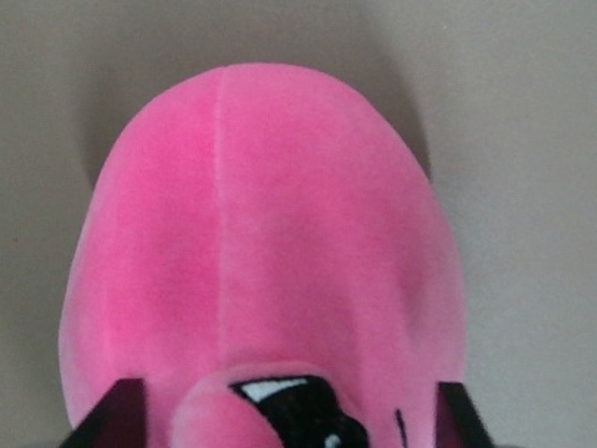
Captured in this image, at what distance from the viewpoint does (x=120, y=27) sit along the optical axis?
0.788 feet

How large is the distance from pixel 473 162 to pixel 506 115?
24 mm

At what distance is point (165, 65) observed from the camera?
24.5cm

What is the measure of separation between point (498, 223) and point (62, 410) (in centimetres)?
27.0

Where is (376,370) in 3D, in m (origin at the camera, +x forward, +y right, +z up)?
(0.152, 0.021, -0.039)

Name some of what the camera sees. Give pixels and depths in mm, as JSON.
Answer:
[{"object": "toy", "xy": [295, 439], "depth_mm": 128}]

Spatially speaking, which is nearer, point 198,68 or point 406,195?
point 406,195

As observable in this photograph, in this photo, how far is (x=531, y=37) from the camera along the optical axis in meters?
0.221

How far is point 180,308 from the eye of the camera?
149 millimetres

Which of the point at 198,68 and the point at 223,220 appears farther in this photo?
the point at 198,68

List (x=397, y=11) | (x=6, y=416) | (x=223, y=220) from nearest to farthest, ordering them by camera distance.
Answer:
(x=223, y=220) → (x=397, y=11) → (x=6, y=416)

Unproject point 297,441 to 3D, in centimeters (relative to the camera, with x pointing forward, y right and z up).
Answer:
(12.8, 0.0, -4.8)

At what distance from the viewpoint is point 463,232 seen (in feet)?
0.861

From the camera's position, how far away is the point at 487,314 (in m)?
0.281

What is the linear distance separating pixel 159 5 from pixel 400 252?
149 mm

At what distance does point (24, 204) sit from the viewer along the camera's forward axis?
285 millimetres

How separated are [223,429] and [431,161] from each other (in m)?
0.162

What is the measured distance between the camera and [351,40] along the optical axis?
23.1 centimetres
